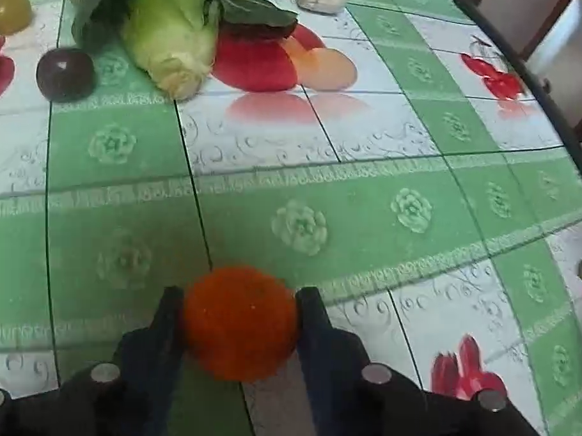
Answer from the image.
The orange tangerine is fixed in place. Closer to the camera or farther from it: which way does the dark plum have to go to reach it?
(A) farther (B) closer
B
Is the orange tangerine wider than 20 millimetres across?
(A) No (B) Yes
B
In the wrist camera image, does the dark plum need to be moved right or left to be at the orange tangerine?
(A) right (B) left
A
